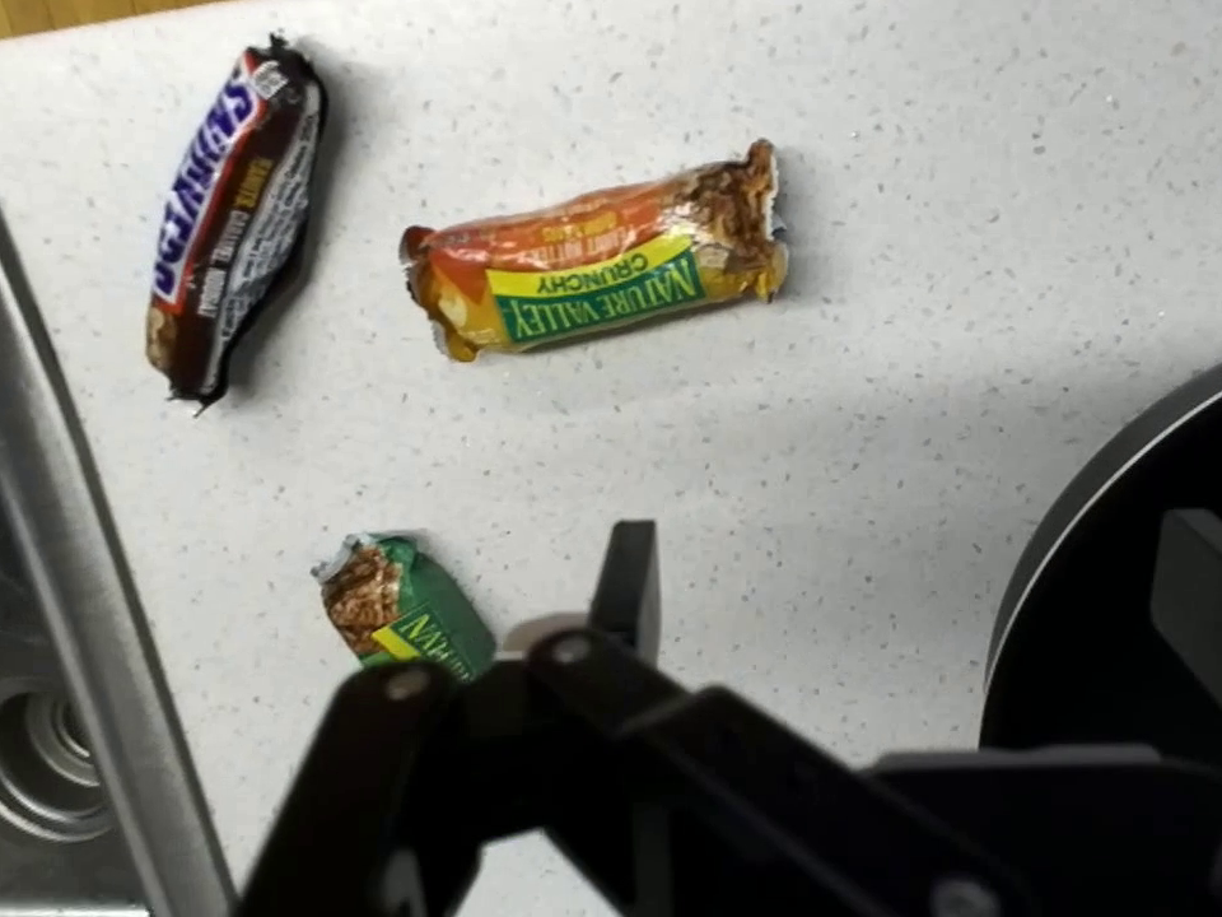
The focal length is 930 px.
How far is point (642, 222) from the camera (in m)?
0.278
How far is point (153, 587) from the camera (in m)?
0.372
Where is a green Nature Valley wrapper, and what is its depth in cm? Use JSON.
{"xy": [400, 609], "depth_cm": 33.2}
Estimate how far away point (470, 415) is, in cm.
33.3
